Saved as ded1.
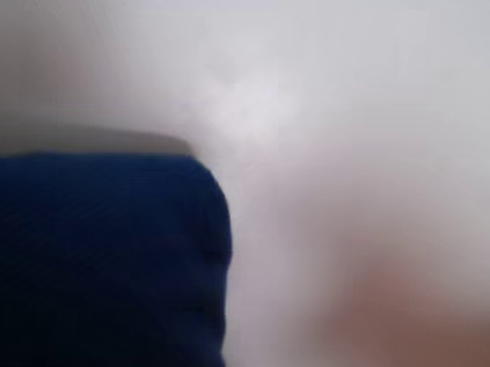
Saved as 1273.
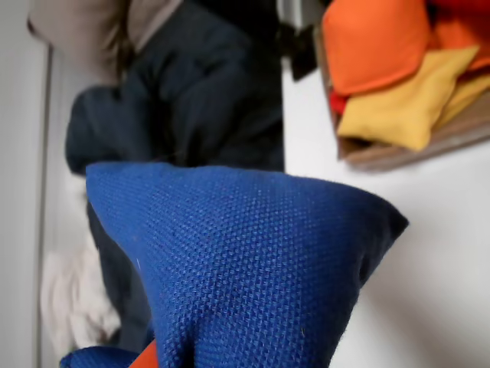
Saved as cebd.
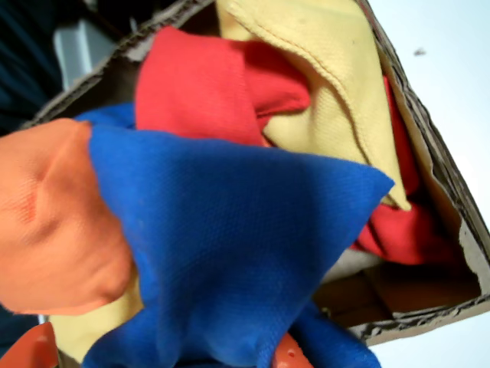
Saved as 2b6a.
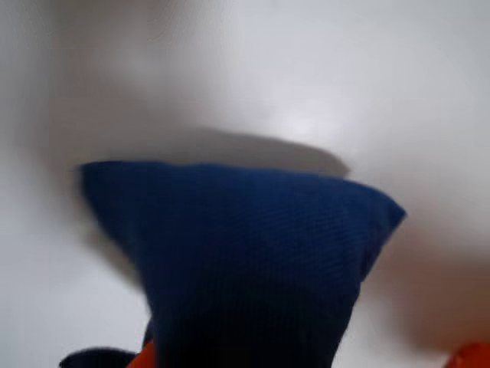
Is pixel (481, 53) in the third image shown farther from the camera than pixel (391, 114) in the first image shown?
yes
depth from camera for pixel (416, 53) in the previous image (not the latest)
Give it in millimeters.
176 millimeters
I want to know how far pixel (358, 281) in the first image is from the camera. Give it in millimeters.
147 millimeters
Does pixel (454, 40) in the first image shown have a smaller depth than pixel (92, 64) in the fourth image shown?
no
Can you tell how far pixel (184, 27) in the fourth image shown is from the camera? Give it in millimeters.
101 millimeters
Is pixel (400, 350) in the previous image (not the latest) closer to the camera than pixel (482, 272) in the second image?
yes
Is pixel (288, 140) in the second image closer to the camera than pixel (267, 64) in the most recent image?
no
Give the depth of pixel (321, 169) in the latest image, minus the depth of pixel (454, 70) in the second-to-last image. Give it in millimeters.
-41 millimeters
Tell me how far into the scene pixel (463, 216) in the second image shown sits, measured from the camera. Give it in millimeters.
261 millimeters
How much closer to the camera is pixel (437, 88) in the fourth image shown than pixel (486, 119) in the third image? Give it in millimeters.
48 millimeters
